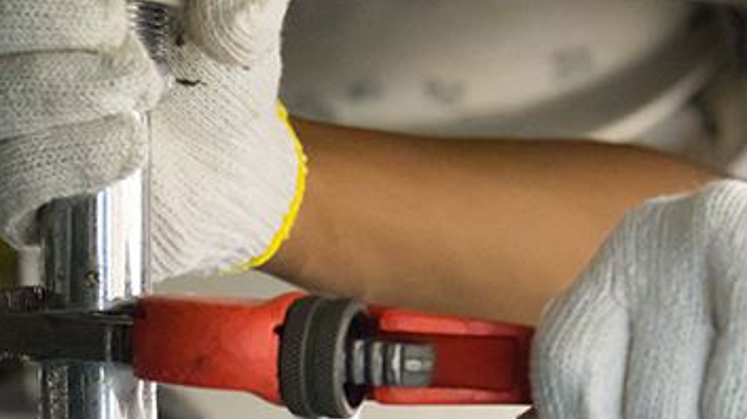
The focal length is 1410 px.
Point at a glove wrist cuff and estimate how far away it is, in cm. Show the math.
Pixel: (293, 197)
Endpoints: (261, 265), (288, 111)
Span in the image = sqrt((288 - 261)**2 + (265 - 111)**2) = 156 px
Physical span ~ 6.7 cm
Distance = focal length * physical span / span in the image = 1410 * 6.7 / 156 = 60.6 cm
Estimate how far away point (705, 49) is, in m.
0.828
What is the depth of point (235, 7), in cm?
44.3
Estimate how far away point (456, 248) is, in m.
0.688
